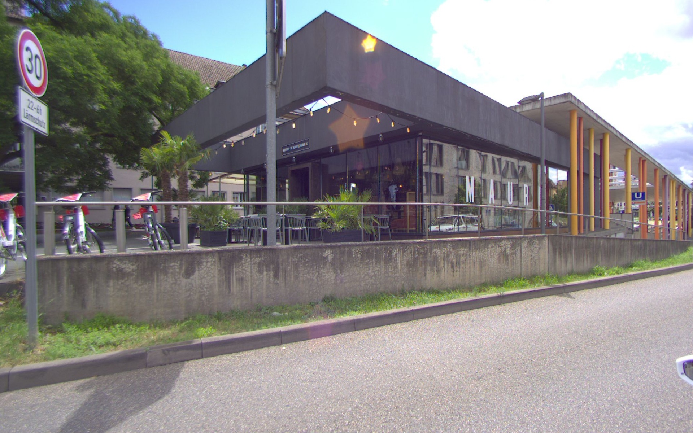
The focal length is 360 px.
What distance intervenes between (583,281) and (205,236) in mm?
8698

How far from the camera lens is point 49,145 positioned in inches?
511

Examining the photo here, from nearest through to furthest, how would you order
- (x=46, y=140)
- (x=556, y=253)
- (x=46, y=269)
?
(x=46, y=269) < (x=556, y=253) < (x=46, y=140)

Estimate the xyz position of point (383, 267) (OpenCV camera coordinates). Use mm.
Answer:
(621, 829, 6341)

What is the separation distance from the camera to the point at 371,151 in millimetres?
13426

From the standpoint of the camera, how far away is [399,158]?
1481 cm

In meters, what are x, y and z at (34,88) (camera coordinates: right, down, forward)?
(-3.20, -1.28, 3.61)

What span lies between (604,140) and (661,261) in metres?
12.1

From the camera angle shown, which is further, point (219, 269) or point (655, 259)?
point (655, 259)

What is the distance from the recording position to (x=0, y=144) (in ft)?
46.9

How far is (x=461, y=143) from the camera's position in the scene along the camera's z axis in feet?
41.1

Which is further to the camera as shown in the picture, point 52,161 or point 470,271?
point 52,161

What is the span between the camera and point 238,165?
57.2ft

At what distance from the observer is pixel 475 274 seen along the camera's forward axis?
7.41 meters

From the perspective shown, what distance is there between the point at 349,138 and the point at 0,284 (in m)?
9.09

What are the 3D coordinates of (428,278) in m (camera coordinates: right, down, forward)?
(1.52, 1.08, 6.82)

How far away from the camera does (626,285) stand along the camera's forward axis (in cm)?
785

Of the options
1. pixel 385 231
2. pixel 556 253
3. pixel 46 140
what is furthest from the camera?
pixel 46 140

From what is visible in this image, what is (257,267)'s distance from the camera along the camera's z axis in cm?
528

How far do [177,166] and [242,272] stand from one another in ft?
20.6

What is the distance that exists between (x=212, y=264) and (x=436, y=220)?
9.12 meters

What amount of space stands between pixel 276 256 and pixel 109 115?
11.9m

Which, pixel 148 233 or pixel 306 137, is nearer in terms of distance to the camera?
pixel 148 233
